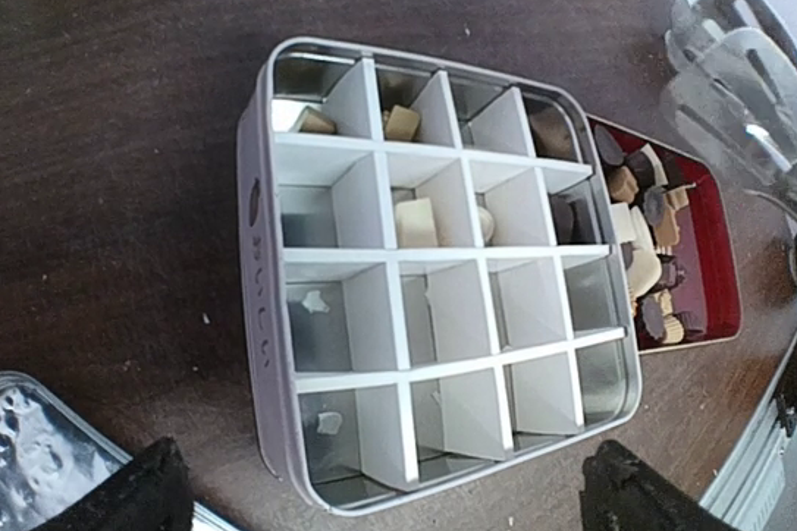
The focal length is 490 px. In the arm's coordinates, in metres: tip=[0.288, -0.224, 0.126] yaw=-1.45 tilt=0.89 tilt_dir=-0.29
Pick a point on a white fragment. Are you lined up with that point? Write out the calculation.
White fragment: at (329, 420)
Spot straight below the gripper: (299, 445)
Offset right in the image ~ 0.027 m
Offset up in the image ~ 0.006 m
Image right, in the arm's axes = (cos(yaw), sin(yaw)) = (cos(-1.45), sin(-1.45)) = (0.121, -0.993)
Image up, in the arm's axes = (-sin(yaw), cos(yaw)) = (0.993, 0.121)
Move = offset right * image right + offset up * image up = 0.027 * (0.121, -0.993) + 0.006 * (0.993, 0.121) = (0.009, -0.026) m
New position = tip + move = (0.288, -0.224) + (0.009, -0.026) = (0.297, -0.250) m
Distance to move = sqrt(0.009**2 + (-0.026)**2) = 0.028 m
Lined up (within 0.02 m)? 0.028 >= 0.02, so no
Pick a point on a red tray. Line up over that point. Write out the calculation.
Red tray: at (708, 292)
Spot straight below the gripper: (299, 445)
Offset right in the image ~ 0.377 m
Offset up in the image ~ 0.089 m
Image right, in the arm's axes = (cos(yaw), sin(yaw)) = (cos(-1.45), sin(-1.45)) = (0.121, -0.993)
Image up, in the arm's axes = (-sin(yaw), cos(yaw)) = (0.993, 0.121)
Move = offset right * image right + offset up * image up = 0.377 * (0.121, -0.993) + 0.089 * (0.993, 0.121) = (0.134, -0.364) m
New position = tip + move = (0.288, -0.224) + (0.134, -0.364) = (0.422, -0.588) m
Distance to move = sqrt(0.134**2 + (-0.364)**2) = 0.388 m
Lined up already (within 0.02 m)? 0.388 >= 0.02, so no
